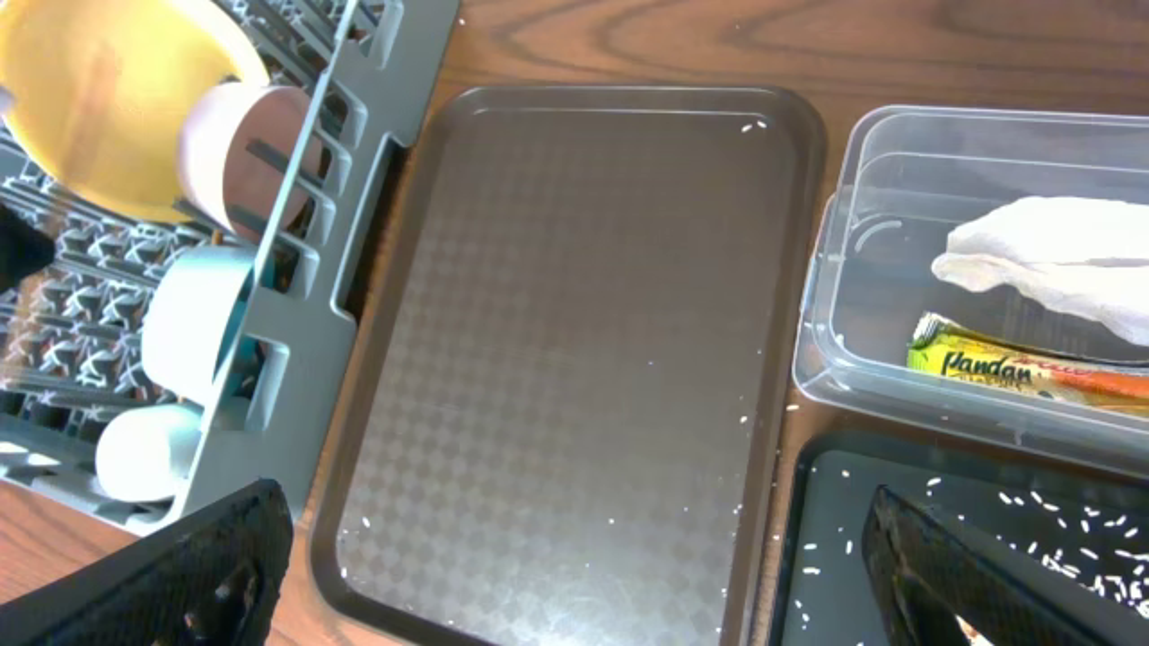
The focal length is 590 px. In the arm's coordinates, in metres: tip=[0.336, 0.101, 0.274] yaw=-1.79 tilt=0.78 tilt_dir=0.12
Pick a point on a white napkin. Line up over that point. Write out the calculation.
White napkin: at (1060, 248)
Going straight down, the gripper lands at: (714, 508)
Error right in the picture ~ 0.184 m
Error up in the picture ~ 0.130 m
Picture right, in the arm's axes = (cos(yaw), sin(yaw)) = (cos(-1.79), sin(-1.79)) = (-0.217, -0.976)
Picture up, in the arm's axes = (-sin(yaw), cos(yaw)) = (0.976, -0.217)
Move = error right * picture right + error up * picture up = 0.184 * (-0.217, -0.976) + 0.130 * (0.976, -0.217) = (0.087, -0.208) m
Goal = tip + move = (0.336, 0.101) + (0.087, -0.208) = (0.423, -0.107) m
Distance to move = sqrt(0.087**2 + (-0.208)**2) = 0.225 m
Already lined up (within 0.02 m)? 0.225 >= 0.02, so no
